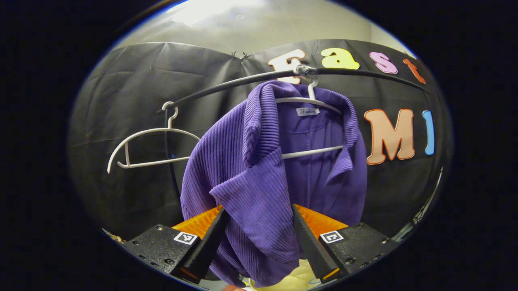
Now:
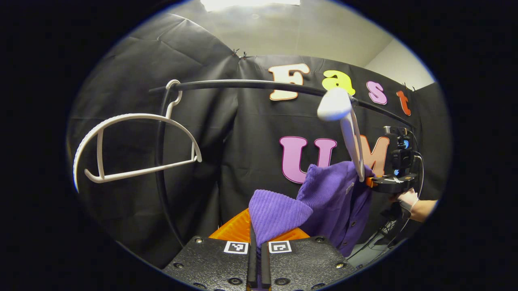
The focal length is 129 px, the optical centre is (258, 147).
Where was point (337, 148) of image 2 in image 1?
hidden
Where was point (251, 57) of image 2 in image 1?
[251, 56]
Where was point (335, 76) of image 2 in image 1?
[333, 53]
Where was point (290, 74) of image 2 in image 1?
[288, 62]
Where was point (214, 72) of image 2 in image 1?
[217, 78]
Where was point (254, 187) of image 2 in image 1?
hidden
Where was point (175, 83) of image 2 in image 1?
[168, 104]
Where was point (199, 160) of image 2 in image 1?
hidden
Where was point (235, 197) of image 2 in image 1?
hidden
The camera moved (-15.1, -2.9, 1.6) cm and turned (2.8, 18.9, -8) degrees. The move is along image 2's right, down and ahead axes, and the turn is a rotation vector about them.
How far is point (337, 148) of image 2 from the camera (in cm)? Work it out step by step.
Match in image 1: hidden, so can't triangulate
Depth by eye: about 58.7 cm
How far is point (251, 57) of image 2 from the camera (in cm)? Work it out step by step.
Match in image 1: (251, 56)
Lens distortion: too large to triangulate
Depth by eye: about 79.7 cm
